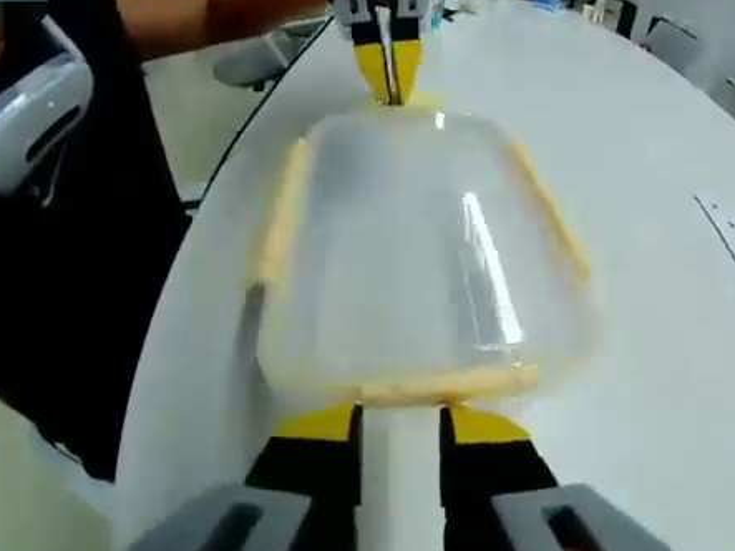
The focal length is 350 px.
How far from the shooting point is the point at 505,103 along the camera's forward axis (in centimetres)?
41.4

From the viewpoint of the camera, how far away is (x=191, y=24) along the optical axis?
0.325m

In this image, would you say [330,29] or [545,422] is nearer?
[545,422]

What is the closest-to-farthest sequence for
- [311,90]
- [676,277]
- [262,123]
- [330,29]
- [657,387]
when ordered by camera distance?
1. [657,387]
2. [676,277]
3. [262,123]
4. [311,90]
5. [330,29]

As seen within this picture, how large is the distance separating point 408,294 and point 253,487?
18.3cm

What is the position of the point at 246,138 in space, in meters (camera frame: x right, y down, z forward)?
(-0.147, -0.160, 0.377)

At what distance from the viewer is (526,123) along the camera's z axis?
37.9 centimetres

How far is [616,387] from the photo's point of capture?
0.179 m

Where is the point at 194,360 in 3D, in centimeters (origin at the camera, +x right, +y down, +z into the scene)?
(-11.7, 5.9, 21.2)

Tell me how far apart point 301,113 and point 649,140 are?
1.674 feet

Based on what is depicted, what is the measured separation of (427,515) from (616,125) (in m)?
0.545

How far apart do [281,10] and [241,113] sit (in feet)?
6.391

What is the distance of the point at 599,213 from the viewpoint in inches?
10.90

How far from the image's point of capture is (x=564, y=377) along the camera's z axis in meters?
0.190

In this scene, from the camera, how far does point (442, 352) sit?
0.209 meters

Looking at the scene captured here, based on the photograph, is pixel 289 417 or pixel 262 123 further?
pixel 262 123

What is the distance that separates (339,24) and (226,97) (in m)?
2.471

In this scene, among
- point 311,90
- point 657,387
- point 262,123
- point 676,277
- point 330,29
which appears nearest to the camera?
point 657,387

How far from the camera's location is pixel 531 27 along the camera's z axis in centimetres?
78.6

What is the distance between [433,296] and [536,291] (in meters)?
0.076

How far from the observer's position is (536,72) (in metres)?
0.505

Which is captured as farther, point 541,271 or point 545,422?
point 541,271

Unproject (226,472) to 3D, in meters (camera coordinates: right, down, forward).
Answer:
(-0.084, 0.114, 0.168)
